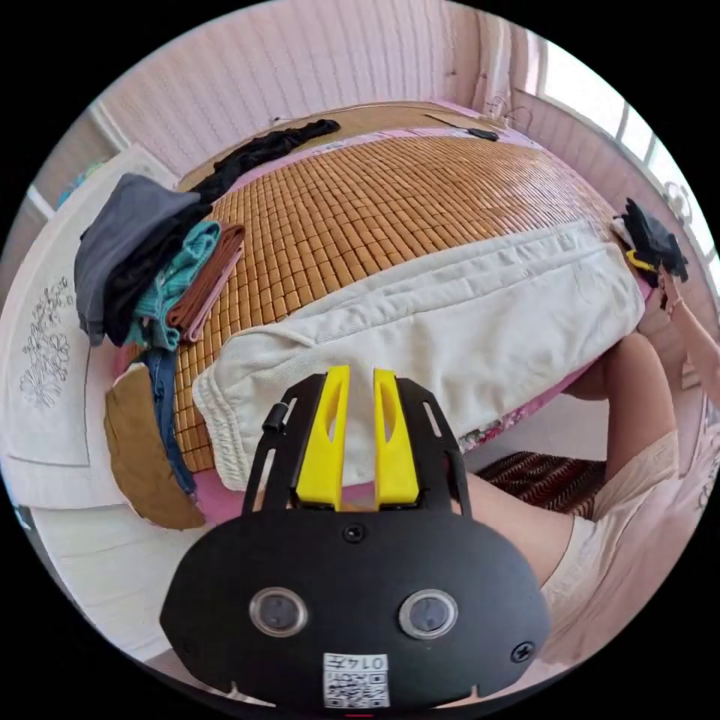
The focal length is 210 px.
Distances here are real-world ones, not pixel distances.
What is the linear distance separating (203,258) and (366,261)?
0.329m

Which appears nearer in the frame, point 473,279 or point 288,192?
point 473,279

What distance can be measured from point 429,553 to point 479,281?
372mm

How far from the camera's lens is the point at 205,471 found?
0.318 m

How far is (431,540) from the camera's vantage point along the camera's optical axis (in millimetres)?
43

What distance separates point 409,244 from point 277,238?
31.2 centimetres

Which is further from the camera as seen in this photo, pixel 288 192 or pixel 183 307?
pixel 288 192

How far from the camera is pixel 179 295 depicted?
30.7 centimetres

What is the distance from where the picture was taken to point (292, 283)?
0.387 meters

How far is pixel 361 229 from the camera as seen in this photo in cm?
41.0

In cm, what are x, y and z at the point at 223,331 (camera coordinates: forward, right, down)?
(38.1, -28.8, -7.3)

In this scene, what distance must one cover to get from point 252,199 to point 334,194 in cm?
30.8

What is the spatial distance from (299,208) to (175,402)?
56.8 centimetres

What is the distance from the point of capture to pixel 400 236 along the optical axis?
0.399 m

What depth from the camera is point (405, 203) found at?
0.429 meters

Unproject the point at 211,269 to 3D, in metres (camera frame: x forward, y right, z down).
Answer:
(0.358, -0.326, -0.210)

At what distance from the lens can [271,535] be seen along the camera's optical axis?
0.141ft

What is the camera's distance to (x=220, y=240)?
346mm

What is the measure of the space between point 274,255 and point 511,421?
1.936 feet

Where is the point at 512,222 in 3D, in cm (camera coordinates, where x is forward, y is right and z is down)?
(39.3, 39.5, -38.1)
